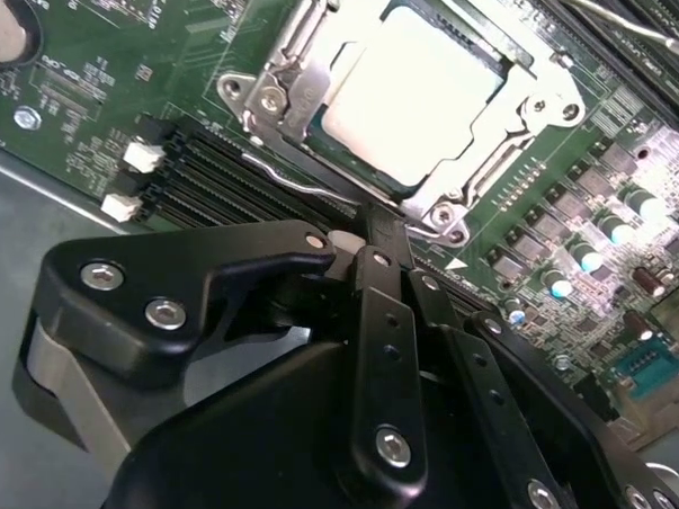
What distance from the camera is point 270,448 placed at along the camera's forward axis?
6.2cm

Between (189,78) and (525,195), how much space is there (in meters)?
0.122

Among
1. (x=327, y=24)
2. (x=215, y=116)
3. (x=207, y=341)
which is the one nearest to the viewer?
(x=207, y=341)

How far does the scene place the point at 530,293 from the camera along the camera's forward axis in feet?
0.599

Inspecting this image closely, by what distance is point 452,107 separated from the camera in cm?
13.8

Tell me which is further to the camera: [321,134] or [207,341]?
[321,134]

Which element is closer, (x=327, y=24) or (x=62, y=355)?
(x=62, y=355)

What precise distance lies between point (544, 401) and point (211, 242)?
8.1cm

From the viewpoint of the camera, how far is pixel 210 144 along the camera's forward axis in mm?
149

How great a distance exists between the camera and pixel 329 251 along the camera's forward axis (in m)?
0.112

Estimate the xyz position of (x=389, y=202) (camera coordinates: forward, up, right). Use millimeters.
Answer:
(157, 19, 18)

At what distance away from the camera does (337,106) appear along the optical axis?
0.138 m

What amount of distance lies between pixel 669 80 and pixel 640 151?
2.4cm

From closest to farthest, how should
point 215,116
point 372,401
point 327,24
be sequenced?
1. point 372,401
2. point 327,24
3. point 215,116

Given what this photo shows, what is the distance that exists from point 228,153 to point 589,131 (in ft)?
0.403

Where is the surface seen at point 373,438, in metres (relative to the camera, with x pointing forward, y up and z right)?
(0.063, -0.026, 0.005)

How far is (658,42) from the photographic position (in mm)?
132

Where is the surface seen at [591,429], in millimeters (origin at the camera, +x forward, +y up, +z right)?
(91, -36, 52)

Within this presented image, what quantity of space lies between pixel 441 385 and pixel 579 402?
3.6cm

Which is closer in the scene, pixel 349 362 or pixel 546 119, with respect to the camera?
pixel 349 362

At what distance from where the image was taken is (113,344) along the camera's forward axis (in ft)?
0.218

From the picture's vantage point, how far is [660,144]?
150 mm
